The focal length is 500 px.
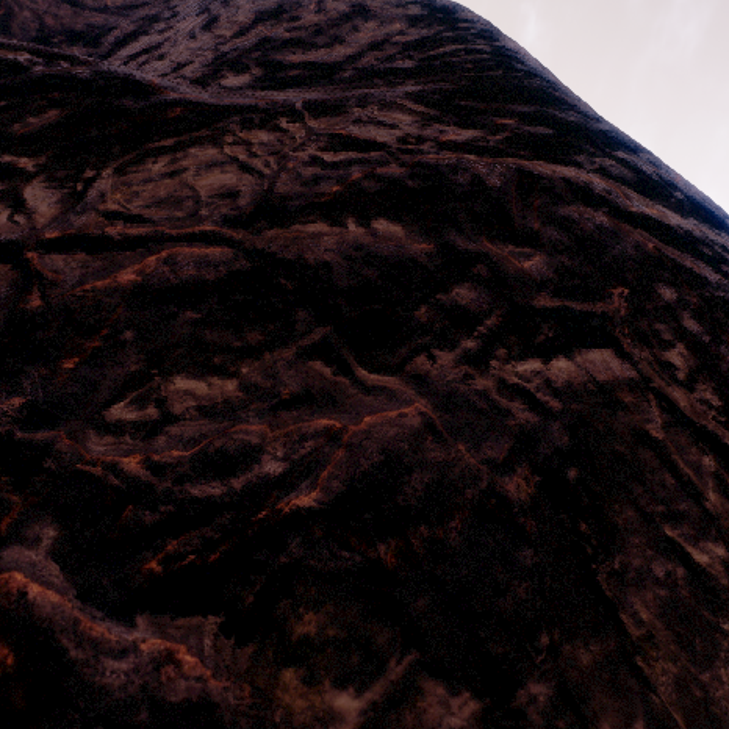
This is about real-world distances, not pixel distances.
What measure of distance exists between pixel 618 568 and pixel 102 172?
76.2 inches

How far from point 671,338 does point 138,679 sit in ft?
5.50

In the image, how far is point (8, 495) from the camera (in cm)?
81

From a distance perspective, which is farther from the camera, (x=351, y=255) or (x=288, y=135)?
(x=288, y=135)

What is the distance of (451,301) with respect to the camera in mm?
1468

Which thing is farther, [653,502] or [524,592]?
[653,502]

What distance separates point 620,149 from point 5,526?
125 inches

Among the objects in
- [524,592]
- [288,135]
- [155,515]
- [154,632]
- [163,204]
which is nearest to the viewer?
[154,632]

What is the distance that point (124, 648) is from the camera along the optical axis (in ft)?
2.19

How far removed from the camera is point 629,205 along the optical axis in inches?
85.7

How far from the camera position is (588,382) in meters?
1.37

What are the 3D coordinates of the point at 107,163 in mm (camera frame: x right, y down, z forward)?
(-949, -732, 1809)

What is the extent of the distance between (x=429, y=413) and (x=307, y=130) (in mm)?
1685

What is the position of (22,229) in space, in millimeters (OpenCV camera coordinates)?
(-1022, -400, 1439)

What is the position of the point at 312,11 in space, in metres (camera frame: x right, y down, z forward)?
(-0.71, -4.48, 6.63)

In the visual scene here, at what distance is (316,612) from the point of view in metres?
0.77

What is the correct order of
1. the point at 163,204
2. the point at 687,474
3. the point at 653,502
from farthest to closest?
the point at 163,204 > the point at 687,474 > the point at 653,502

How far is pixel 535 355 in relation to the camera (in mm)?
1391

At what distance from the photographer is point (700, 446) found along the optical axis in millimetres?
1351

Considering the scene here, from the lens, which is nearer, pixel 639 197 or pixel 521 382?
pixel 521 382

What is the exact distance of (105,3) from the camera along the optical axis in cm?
848

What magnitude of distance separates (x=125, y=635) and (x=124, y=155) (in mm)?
1769

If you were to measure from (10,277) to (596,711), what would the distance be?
1.60 meters
